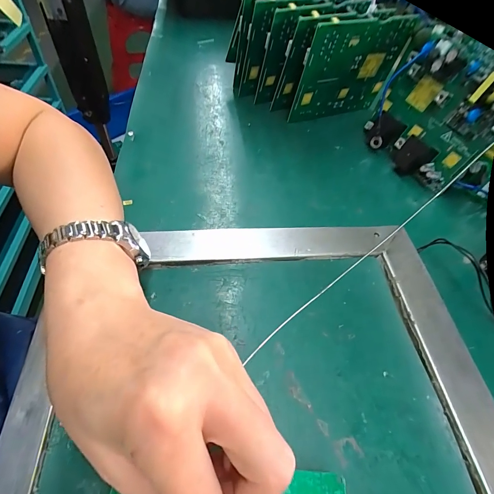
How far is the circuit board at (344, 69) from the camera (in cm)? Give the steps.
Endpoints: (288, 122), (417, 16)
True size ≈ 19.1 cm
Size in pixels = √((417 - 288)² + (122 - 16)²) = 167 px
Focal length ≈ 310 px
Depth = focal length · true size / size in pixels = 310 · 19.1 / 167 = 35.5 cm
